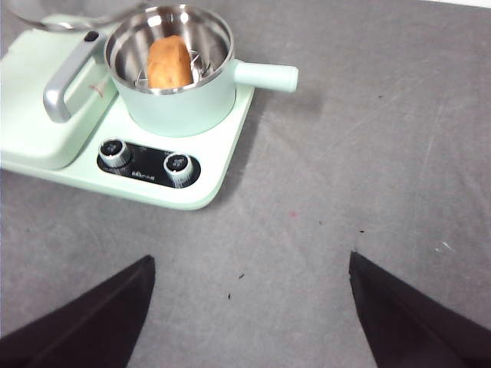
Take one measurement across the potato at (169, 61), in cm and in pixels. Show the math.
Real span ~ 5.2 cm
Edges: (147, 63), (191, 60)
Span in the image = sqrt((191 - 147)**2 + (63 - 60)**2) = 44 px
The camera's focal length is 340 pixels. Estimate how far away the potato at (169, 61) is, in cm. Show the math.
Distance from the camera = focal length * real span / span in the image = 340 * 5.2 / 44 = 40.2 cm
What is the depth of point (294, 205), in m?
0.468
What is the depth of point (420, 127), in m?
0.532
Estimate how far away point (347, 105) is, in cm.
55.8
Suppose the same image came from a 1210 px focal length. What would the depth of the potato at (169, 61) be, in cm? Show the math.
Distance from the camera = focal length * real span / span in the image = 1210 * 5.2 / 44 = 143.0 cm
